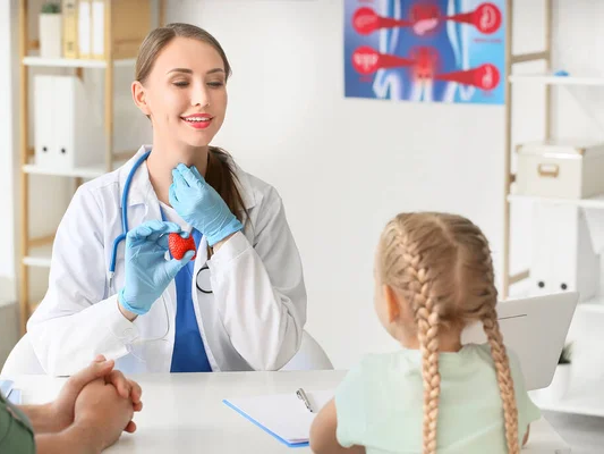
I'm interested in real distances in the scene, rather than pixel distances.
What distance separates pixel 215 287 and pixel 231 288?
0.04 metres

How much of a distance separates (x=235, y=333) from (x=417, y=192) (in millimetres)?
1868

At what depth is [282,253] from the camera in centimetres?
228

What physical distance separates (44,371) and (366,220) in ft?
6.49

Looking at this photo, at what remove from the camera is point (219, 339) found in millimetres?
2188

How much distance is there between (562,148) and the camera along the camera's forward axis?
133 inches

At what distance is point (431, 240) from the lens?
1.40 metres

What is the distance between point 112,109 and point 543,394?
1.85 m

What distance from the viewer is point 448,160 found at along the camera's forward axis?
150 inches

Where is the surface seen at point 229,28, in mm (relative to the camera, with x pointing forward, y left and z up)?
(4091, 283, 771)

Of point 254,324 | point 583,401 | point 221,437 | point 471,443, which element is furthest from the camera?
point 583,401

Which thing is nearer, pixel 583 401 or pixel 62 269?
pixel 62 269

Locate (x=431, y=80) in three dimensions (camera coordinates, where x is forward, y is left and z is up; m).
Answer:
(3.80, -0.47, 0.53)

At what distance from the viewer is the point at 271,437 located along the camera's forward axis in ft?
5.39

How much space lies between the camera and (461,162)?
3.80 m

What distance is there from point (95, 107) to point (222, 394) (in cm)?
257

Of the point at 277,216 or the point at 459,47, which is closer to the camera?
the point at 277,216

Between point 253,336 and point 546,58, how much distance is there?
192 cm

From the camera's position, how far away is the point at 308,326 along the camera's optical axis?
4137 millimetres

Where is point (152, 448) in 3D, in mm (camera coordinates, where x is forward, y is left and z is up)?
(1610, 230, -340)

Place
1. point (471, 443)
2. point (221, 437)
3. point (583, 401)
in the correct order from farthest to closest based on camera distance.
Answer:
point (583, 401)
point (221, 437)
point (471, 443)

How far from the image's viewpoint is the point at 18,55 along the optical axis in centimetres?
402
